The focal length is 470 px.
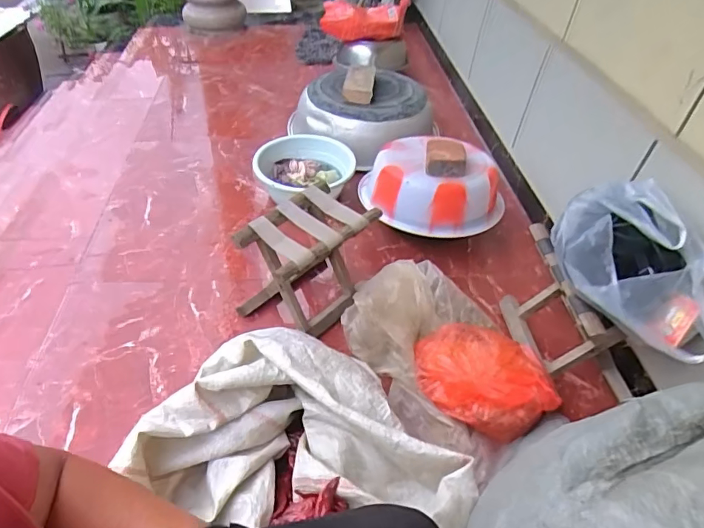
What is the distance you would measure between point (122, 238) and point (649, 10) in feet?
5.128

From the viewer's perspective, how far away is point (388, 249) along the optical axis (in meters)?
1.472

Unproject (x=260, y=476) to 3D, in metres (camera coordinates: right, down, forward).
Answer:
(-0.173, 0.395, 0.871)

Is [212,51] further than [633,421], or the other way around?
[212,51]

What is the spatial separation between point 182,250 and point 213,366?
0.537 meters

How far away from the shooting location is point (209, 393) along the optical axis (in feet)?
2.835

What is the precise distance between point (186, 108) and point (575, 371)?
1.672 m

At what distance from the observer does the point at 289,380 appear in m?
0.899

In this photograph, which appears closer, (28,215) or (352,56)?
(28,215)

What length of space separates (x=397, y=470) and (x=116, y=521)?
647mm

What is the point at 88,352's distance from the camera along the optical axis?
3.639 feet

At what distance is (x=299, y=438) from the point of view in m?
0.944

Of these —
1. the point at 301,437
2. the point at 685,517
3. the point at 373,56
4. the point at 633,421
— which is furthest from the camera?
the point at 373,56

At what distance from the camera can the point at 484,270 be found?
1436 millimetres

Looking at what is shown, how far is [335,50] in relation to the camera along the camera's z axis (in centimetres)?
232.5

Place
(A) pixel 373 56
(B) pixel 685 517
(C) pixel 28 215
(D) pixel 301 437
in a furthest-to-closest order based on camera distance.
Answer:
(A) pixel 373 56 > (C) pixel 28 215 > (D) pixel 301 437 > (B) pixel 685 517

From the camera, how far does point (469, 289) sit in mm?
1397

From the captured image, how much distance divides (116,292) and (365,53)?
4.898 ft

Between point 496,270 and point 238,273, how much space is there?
30.53 inches

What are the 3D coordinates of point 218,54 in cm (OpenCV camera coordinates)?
(-70.7, -109.9, 238.4)

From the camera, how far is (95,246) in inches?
52.12

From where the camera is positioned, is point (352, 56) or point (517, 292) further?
point (352, 56)

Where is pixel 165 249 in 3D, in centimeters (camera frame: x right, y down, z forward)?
(-56.9, -4.4, 137.5)
